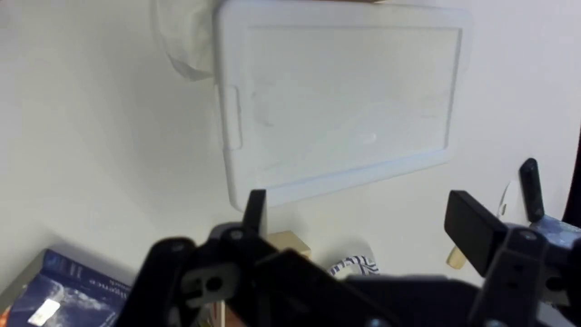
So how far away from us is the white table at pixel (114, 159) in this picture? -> Roughly 0.383 metres
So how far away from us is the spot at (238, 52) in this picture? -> Roughly 0.300 metres
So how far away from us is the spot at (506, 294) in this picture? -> Roughly 0.081 metres
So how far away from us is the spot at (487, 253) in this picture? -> Roughly 0.129 metres
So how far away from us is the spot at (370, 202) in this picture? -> Roughly 0.605 metres
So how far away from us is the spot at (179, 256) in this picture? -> Roughly 0.101 metres
